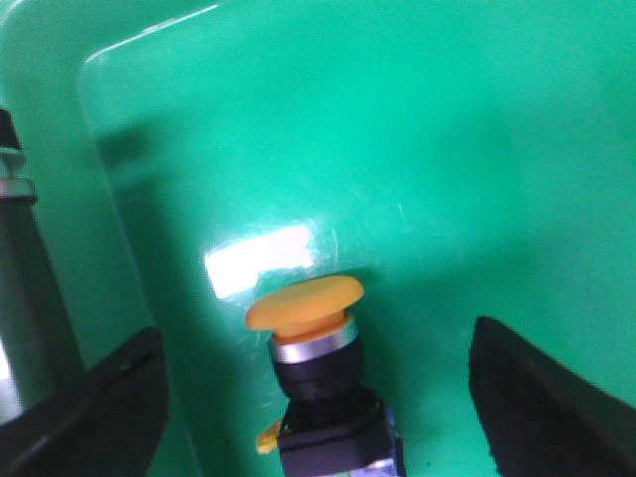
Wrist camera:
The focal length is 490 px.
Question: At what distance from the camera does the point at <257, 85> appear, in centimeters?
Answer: Somewhere near 18.3 cm.

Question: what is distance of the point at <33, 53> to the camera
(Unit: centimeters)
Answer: I'd estimate 17.2 cm.

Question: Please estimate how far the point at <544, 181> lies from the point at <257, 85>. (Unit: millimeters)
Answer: About 108 mm.

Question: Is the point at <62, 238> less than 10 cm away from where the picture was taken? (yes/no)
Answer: no

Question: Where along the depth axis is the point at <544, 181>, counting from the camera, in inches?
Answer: I'd say 6.8 in.

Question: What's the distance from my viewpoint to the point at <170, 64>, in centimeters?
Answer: The point at <170, 64> sits about 18.6 cm away.

